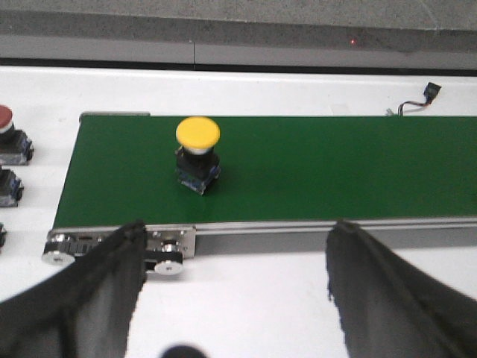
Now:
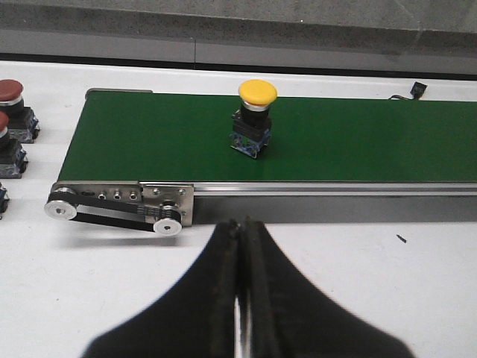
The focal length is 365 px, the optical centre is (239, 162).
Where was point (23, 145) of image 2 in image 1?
[17, 170]
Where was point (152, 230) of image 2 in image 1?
[154, 270]
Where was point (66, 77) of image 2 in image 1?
[60, 84]
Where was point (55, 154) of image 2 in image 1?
[51, 177]
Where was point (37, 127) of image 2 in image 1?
[31, 147]
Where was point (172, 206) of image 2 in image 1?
[173, 245]
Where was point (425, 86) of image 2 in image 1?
[439, 88]
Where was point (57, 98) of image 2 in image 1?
[51, 110]
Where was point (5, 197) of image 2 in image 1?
[2, 230]
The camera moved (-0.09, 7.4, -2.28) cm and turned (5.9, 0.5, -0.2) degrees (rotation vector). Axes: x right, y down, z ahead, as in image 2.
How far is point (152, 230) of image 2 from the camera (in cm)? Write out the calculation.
Same point in image 1: (154, 270)
Lens distortion: small
Corrected for the turn = (154, 270) rotated by (-5.9, -0.5, 0.2) degrees = (147, 312)
Shift in y = 312 - 230 = 82 px
Pixels from centre = 312 - 162 = 150 px
Depth = (focal length * move down - pixels from centre * move ahead) / shift = (365 * 7.4 - 150 * (-2.28)) / 82 = (2701 - (-342)) / 82 = 3043 / 82 = 37.1 cm
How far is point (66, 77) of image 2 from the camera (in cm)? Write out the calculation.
Same point in image 1: (60, 84)
Lens distortion: small
Corrected for the turn = (60, 84) rotated by (-5.9, -0.5, 0.2) degrees = (59, 122)
Shift in y = 122 - 77 = 45 px
Pixels from centre = 122 - 162 = -40 px
Depth = (focal length * move down - pixels from centre * move ahead) / shift = (365 * 7.4 - (-40) * (-2.28)) / 45 = (2701 - 91.2) / 45 = 2609.8 / 45 = 58.0 cm
